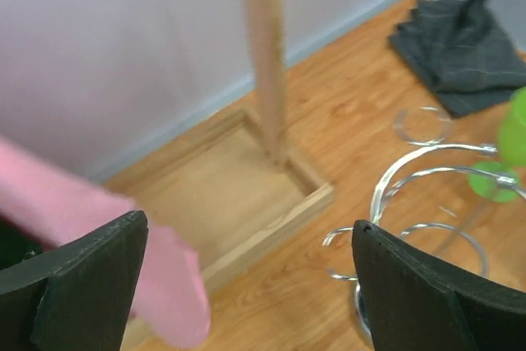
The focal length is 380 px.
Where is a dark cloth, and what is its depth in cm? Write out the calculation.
Position in the image: (451, 43)
Endpoints: (417, 74), (502, 29)
Apparent size = sqrt((502 - 417)^2 + (74 - 29)^2) = 96 px
Physical size: about 17.8 cm
Distance from the camera = focal length * physical size / apparent size = 380 * 17.8 / 96 = 70.5 cm
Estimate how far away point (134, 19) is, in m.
0.549
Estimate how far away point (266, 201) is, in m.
0.612
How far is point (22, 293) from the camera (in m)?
0.071
